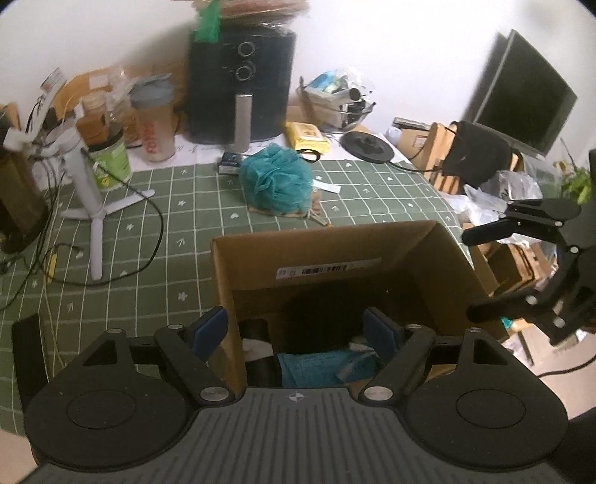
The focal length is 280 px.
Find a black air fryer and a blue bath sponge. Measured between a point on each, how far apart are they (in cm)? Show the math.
Black air fryer: at (241, 82), depth ~ 49.1 cm
Blue bath sponge: at (274, 181), depth ~ 42.2 cm
Offset across the image ~ 25.2 cm
Depth offset = 49.1 - 42.2 = 6.9 cm
Total distance = sqrt(offset across the image**2 + depth offset**2) = sqrt(25.2**2 + 6.9**2) = 26.1 cm
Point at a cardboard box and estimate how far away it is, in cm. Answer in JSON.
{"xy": [324, 238], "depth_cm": 26.9}
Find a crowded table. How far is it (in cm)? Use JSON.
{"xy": [178, 208], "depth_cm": 47.0}
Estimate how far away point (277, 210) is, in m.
0.463
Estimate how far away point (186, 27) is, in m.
0.599
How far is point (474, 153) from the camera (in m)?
0.685
